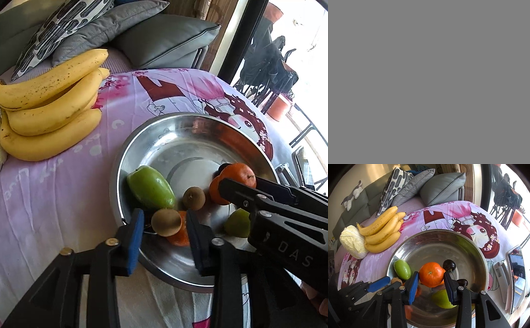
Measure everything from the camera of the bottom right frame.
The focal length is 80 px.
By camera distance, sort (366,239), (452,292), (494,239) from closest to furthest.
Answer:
(452,292) → (494,239) → (366,239)

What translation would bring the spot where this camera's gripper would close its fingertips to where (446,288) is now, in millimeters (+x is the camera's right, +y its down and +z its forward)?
(20, 11, -35)

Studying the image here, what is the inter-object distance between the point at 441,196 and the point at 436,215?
0.161 metres

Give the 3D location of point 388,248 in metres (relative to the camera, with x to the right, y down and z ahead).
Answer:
(-0.160, -0.019, 0.265)

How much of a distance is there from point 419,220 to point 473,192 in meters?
0.510

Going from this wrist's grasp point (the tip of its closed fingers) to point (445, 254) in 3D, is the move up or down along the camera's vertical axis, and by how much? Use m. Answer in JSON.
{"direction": "up", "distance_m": 0.032}

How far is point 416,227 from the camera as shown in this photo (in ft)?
0.923

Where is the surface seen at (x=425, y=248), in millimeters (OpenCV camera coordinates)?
(-13, -13, 218)

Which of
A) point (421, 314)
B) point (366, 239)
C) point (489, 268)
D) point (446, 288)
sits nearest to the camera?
point (446, 288)

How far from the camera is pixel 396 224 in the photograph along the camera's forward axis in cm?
25.6

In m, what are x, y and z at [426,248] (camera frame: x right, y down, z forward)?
(-0.012, -0.011, 0.217)

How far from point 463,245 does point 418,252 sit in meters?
0.122

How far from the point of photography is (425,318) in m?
0.117

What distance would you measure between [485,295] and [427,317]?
0.414 ft

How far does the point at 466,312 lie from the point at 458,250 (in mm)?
160

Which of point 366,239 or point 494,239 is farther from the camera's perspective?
point 366,239

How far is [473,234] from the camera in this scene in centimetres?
20.2

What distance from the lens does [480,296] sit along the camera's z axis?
0.061 metres

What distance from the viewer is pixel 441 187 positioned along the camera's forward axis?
0.990 feet

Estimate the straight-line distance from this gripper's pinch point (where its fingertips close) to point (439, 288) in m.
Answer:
0.054

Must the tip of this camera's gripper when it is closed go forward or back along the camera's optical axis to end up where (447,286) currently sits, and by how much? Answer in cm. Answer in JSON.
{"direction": "back", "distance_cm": 4.0}

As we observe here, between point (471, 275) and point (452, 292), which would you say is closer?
point (452, 292)

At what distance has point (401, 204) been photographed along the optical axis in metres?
0.449

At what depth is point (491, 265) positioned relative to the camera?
0.495 feet

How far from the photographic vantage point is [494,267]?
0.143 m

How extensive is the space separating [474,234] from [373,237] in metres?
0.338

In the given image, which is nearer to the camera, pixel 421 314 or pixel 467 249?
pixel 421 314
